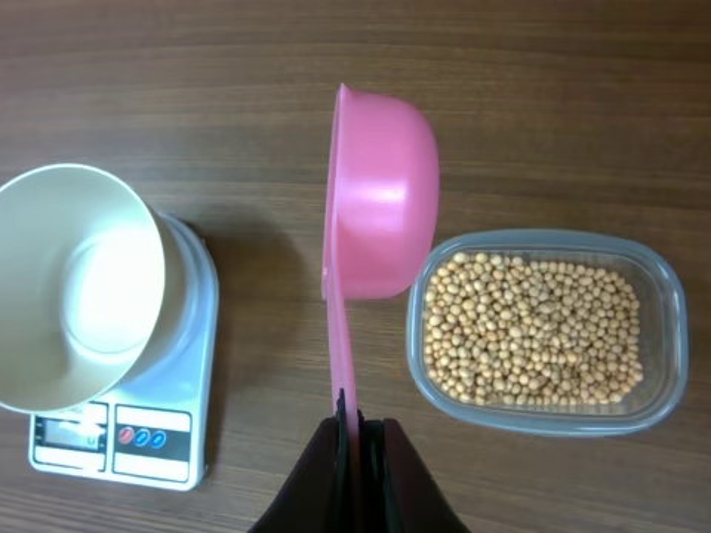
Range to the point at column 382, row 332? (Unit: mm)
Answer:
Close to 374 millimetres.
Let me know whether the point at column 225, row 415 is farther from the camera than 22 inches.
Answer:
No
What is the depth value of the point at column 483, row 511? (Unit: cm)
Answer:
Depth: 34.0 centimetres.
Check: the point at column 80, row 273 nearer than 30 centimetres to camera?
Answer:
No
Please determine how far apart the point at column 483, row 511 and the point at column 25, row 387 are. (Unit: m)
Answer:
Around 0.333 metres.
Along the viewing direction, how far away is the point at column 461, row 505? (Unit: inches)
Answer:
13.5 inches or so.
